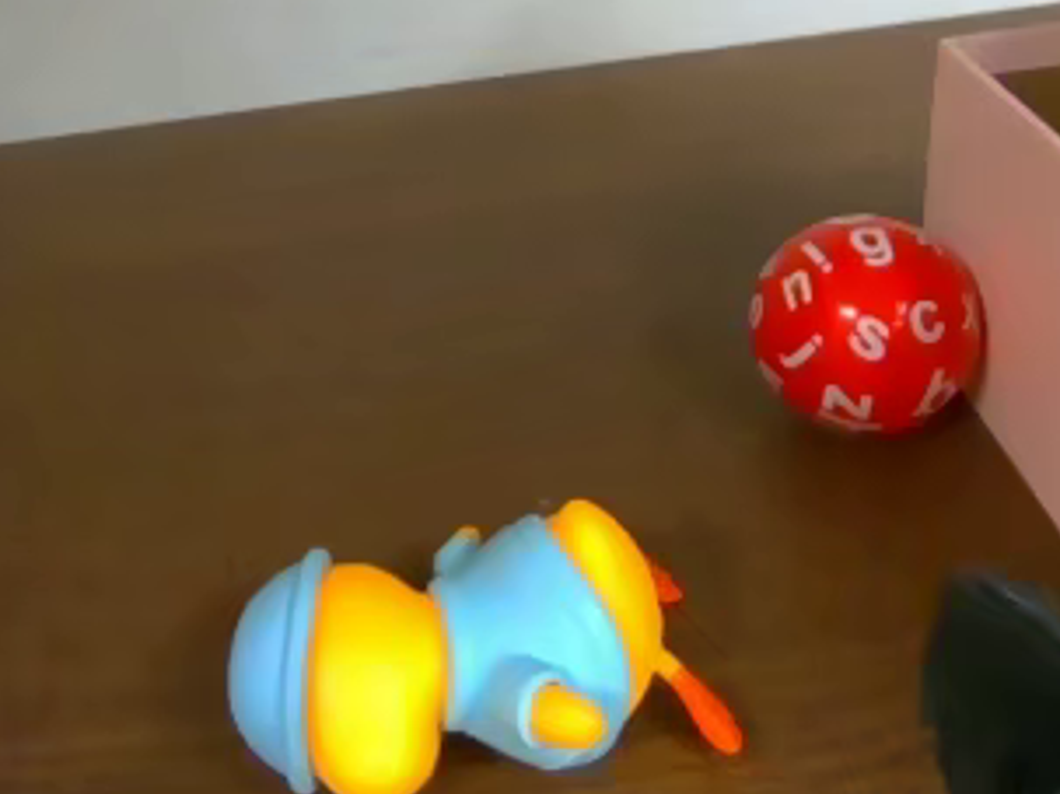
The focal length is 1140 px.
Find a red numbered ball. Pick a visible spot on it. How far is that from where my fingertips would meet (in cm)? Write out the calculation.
Where the fingertips would meet: at (386, 636), depth ≈ 9.5 cm
Red numbered ball: at (862, 306), depth ≈ 31.8 cm
Forward = object depth - fingertip depth = 31.8 - 9.5 = 22.3 cm
Right of the fingertips ≈ 13.1 cm
Down from the fingertips ≈ -1.3 cm
Distance = √(forward² + right² + down²) = √(22.3² + 13.1² + (-1.3)²) = 25.9 cm
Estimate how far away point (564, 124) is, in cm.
56.5
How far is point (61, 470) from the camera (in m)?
0.39
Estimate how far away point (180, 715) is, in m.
0.29
